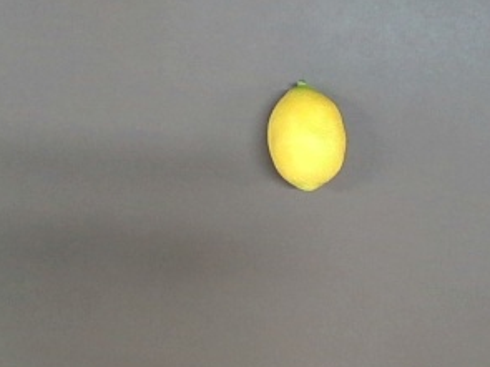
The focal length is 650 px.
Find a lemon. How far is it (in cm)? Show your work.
Pixel: (304, 138)
Edge pixels: (274, 106), (339, 170)
Span in the image = sqrt((339 - 274)^2 + (170 - 106)^2) = 91 px
Actual span ≈ 7.5 cm
Depth = focal length * actual span / span in the image = 650 * 7.5 / 91 = 53.6 cm
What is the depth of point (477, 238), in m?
0.579
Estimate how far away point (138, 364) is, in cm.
61.1
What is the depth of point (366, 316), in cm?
59.4
